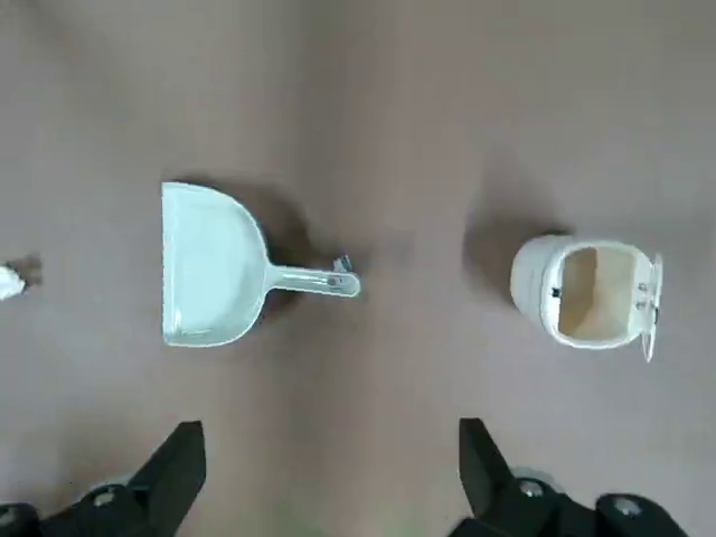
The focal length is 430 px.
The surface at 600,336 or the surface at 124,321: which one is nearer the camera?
The surface at 600,336 is nearer the lens.
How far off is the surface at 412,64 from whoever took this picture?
58.6 centimetres.
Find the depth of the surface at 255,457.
Roughly 67.5 centimetres from the viewpoint.
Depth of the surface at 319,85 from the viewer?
59.1 centimetres from the camera.
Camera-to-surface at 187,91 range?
59.2 centimetres or so.
